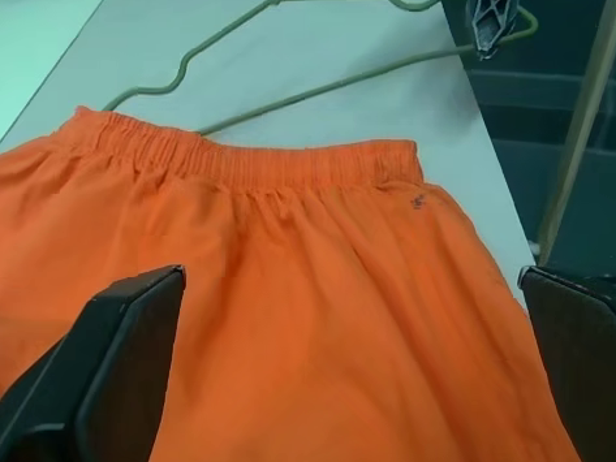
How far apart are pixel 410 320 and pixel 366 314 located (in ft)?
0.062

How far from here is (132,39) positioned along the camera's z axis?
50.9 cm

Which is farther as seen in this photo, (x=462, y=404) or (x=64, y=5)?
(x=64, y=5)

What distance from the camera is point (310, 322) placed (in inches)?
8.94

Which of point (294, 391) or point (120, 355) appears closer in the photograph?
point (120, 355)

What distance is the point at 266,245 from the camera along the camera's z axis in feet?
0.880

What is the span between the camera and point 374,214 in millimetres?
264

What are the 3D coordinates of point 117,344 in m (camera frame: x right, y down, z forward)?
(-0.026, 0.016, 0.070)

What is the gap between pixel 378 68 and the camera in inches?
16.24

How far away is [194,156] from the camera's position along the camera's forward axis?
0.315 meters

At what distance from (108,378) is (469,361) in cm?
16.5

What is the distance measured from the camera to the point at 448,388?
19.4 centimetres

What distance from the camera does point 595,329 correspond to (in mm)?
79

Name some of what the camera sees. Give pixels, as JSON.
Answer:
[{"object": "hanger", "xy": [318, 93]}]

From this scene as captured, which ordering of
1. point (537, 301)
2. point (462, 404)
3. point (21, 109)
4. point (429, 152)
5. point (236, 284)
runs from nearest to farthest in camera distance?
point (537, 301)
point (462, 404)
point (236, 284)
point (429, 152)
point (21, 109)

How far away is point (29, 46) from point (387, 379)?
52.4 centimetres

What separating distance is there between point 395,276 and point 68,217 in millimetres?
187

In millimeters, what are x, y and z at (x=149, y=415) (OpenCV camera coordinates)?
(-25, 30, 80)
